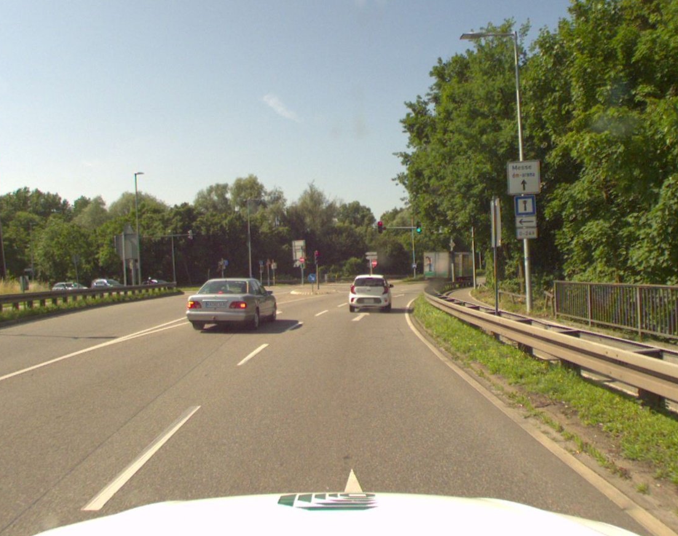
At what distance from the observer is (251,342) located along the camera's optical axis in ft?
45.5

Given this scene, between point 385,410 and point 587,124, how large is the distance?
899 centimetres

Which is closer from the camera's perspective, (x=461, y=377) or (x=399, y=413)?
(x=399, y=413)

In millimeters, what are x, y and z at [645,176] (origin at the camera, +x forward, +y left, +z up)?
(12027, -6034, 1783)

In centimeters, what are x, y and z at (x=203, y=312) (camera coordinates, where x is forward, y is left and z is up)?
(1497, 345, -111)

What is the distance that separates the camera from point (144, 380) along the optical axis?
879cm

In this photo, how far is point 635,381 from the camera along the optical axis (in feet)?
17.7

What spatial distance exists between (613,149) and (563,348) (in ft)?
26.5

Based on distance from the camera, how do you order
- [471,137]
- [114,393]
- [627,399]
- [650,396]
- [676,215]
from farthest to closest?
[471,137] > [676,215] > [114,393] > [627,399] > [650,396]

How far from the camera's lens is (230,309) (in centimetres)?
1491

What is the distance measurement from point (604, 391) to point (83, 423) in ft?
18.7

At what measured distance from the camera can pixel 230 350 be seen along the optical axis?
12.3 m

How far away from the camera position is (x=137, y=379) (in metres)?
8.87

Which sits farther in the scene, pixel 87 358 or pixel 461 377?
pixel 87 358

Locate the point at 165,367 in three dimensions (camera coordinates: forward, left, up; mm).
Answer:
(9890, 2916, -1652)

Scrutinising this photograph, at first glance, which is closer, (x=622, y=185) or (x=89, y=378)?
(x=89, y=378)

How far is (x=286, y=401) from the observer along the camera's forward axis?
727 cm

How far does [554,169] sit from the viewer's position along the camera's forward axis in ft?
65.6

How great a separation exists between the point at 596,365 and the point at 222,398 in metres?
4.35

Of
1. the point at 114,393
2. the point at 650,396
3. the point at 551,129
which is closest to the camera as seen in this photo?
the point at 650,396

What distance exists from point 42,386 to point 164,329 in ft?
29.2

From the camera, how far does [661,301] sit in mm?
10662

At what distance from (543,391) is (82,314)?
21.4 meters
